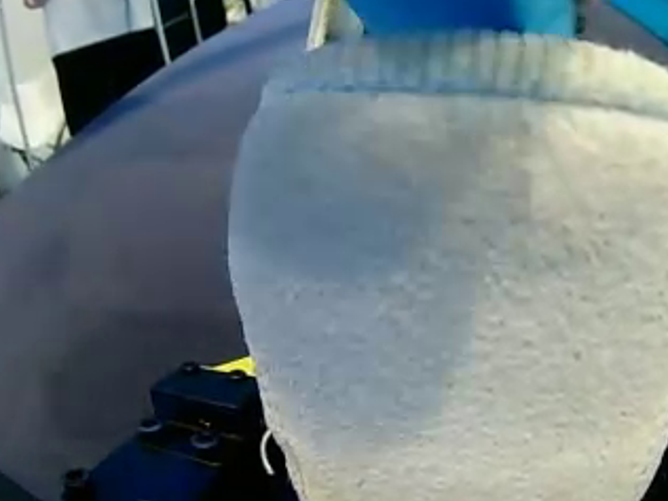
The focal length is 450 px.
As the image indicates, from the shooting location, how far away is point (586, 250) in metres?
0.04

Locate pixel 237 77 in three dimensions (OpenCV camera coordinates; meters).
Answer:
(-0.112, -0.177, 0.447)

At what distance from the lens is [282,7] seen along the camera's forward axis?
2.525ft

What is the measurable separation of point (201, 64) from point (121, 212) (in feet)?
1.08

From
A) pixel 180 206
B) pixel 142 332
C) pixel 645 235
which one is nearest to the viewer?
pixel 645 235

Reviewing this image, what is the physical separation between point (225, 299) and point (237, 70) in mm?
349

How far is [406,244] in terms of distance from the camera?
0.05 meters

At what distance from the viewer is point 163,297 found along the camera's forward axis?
0.666 feet

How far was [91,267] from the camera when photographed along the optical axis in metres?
0.23

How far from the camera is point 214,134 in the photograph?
0.34m

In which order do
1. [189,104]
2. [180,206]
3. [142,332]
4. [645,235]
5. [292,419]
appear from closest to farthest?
[645,235]
[292,419]
[142,332]
[180,206]
[189,104]

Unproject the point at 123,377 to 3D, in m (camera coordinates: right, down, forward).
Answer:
(-0.093, 0.055, 0.170)

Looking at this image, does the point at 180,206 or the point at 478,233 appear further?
the point at 180,206

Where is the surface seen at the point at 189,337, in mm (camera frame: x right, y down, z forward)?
(-63, 37, 181)

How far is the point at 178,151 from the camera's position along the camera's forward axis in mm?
326

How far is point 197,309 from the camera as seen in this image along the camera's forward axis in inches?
7.56

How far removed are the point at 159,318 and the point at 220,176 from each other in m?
0.12

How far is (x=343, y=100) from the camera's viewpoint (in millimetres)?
49

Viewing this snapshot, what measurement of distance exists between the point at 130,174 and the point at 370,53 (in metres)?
0.32

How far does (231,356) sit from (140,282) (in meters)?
0.08

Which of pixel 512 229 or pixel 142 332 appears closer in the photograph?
pixel 512 229

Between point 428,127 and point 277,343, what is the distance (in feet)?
0.11

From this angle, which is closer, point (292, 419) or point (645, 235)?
point (645, 235)
